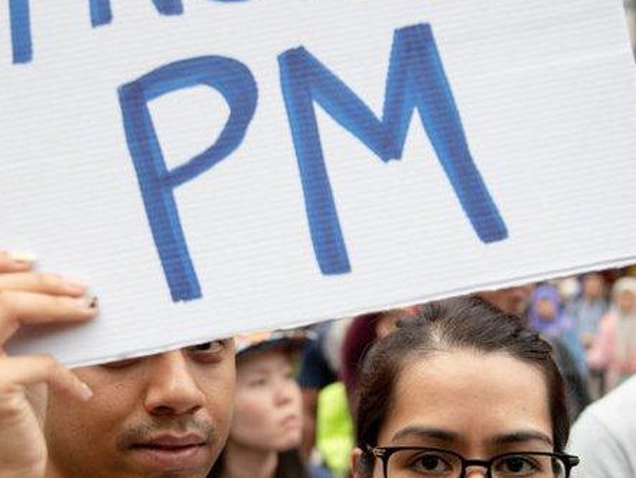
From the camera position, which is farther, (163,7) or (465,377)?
(465,377)

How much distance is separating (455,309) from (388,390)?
233mm

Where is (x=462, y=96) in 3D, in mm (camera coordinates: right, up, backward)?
(169, 167, -1443)

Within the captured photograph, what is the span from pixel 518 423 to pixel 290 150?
0.62 meters

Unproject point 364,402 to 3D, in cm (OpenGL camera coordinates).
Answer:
(8, -27, -207)

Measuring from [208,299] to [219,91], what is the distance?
24 cm

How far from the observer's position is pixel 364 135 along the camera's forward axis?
4.73 ft

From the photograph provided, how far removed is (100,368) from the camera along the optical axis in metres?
1.84

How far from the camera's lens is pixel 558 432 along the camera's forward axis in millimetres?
1998

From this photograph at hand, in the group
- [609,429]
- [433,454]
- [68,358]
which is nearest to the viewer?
[68,358]

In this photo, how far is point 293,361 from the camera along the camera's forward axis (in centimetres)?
401

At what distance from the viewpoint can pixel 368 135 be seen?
1.44m

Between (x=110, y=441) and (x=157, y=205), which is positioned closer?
(x=157, y=205)

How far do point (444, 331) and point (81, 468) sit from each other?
61cm

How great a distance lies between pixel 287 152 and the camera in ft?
4.72

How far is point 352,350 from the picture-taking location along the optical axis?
4.21m

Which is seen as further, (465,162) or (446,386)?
(446,386)

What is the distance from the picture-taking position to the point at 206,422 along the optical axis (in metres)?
1.85

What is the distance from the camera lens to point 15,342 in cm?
137

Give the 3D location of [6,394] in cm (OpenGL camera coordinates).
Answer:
(-32, -16, -130)

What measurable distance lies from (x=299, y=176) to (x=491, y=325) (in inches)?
28.2

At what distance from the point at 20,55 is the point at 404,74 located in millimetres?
436

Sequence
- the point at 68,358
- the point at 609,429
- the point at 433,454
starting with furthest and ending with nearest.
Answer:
the point at 609,429, the point at 433,454, the point at 68,358
